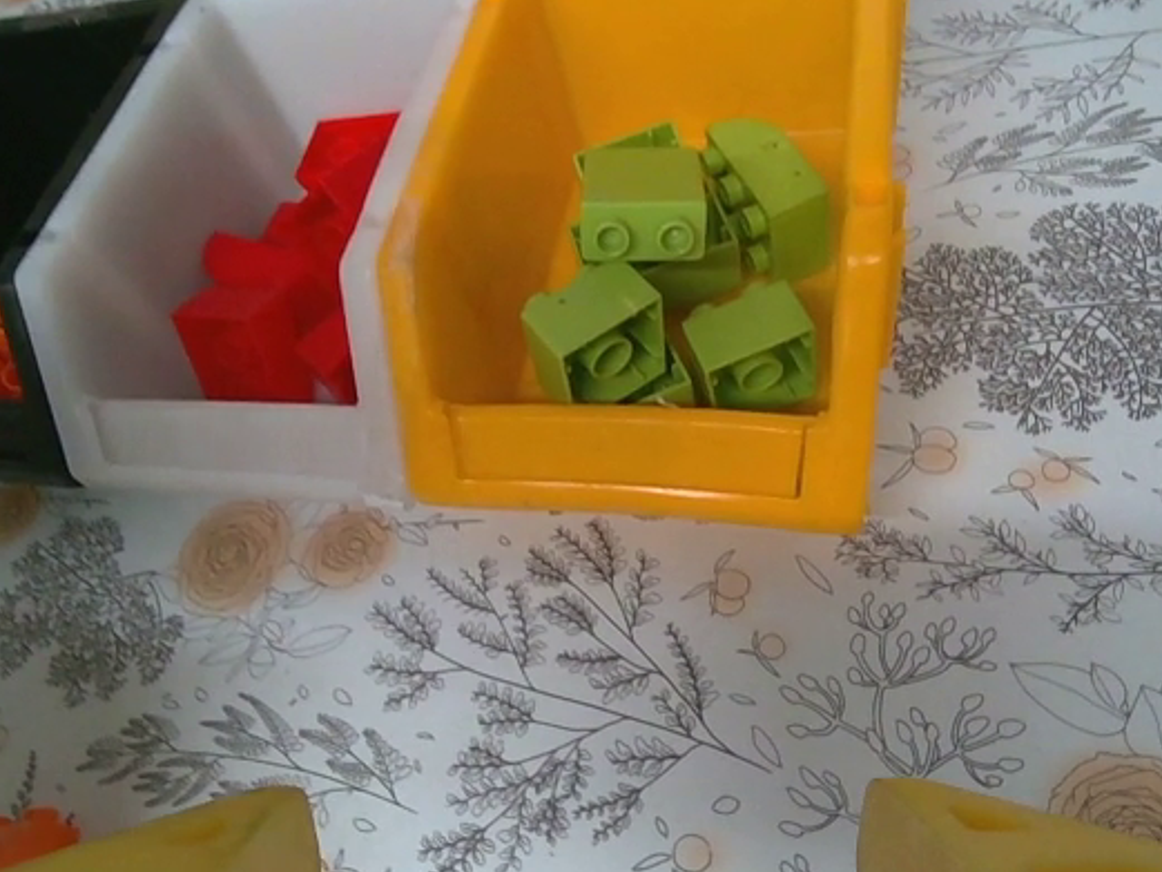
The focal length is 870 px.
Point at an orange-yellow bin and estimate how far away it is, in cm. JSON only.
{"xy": [587, 52], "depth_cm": 29.0}
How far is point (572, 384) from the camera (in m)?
0.23
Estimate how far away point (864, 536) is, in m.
0.23
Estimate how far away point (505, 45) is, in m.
0.26
